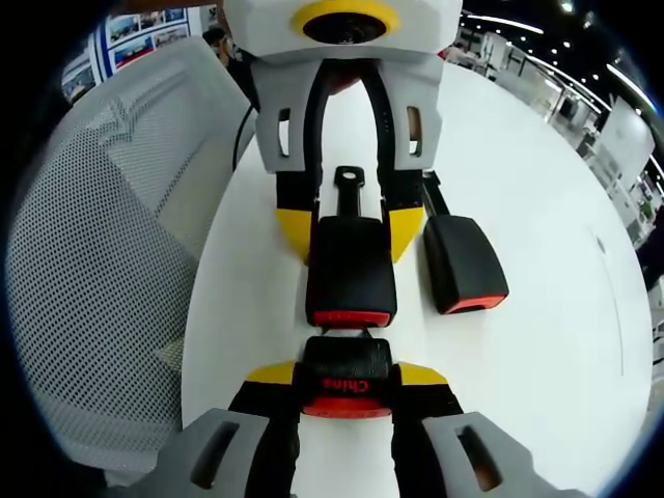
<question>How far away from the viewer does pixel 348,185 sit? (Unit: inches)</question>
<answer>7.6in.</answer>
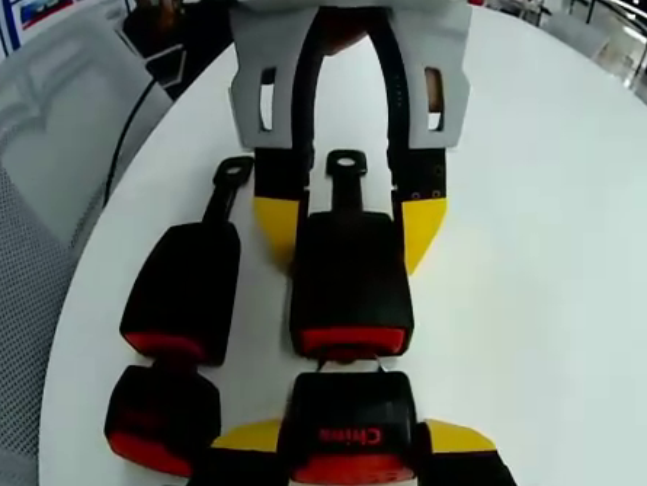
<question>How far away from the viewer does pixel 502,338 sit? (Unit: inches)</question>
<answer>5.5in.</answer>
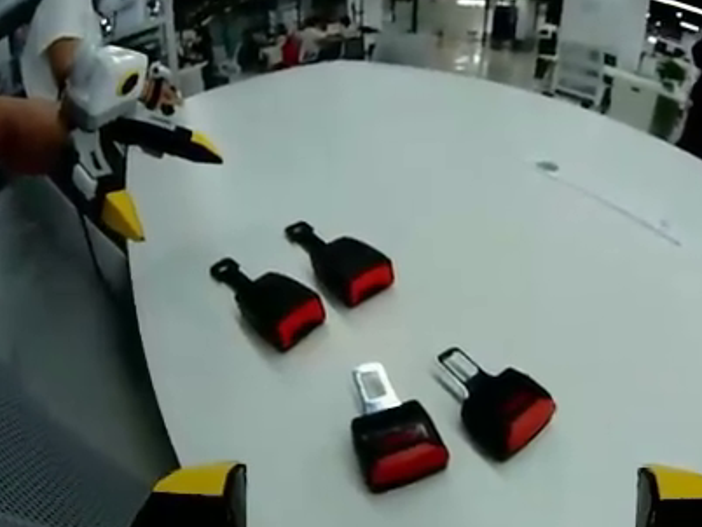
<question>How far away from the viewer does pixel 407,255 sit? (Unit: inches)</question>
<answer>14.7in.</answer>
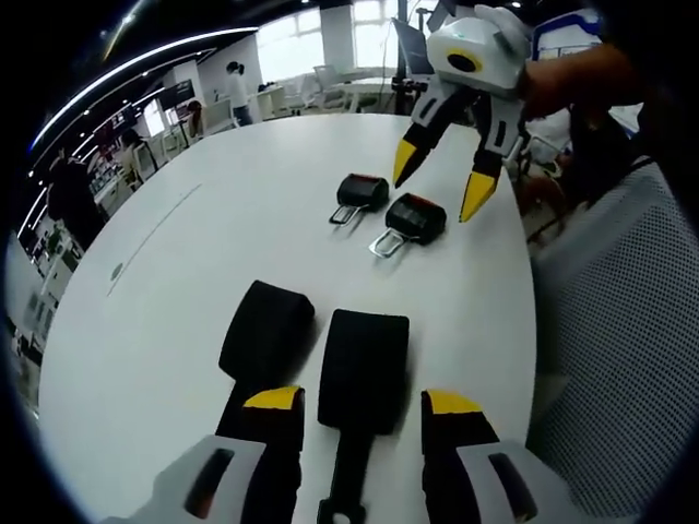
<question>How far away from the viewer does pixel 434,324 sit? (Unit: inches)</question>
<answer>6.7in.</answer>
